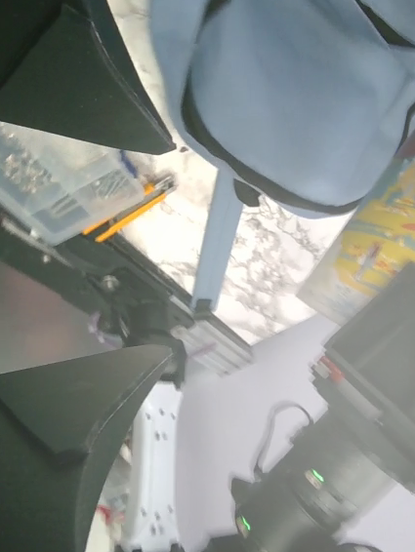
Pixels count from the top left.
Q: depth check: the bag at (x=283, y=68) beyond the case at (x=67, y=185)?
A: No.
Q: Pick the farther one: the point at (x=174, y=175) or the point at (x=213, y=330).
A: The point at (x=213, y=330).
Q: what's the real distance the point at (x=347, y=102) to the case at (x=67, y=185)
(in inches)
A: 12.0 in.
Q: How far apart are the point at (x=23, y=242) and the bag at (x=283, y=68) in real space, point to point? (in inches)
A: 14.7 in.
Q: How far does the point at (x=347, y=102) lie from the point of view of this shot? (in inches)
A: 14.8 in.
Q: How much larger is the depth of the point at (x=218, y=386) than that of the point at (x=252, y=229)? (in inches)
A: 11.8 in.
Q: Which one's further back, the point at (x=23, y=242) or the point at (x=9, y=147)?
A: The point at (x=23, y=242).
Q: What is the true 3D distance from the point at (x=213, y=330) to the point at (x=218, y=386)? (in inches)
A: 7.4 in.
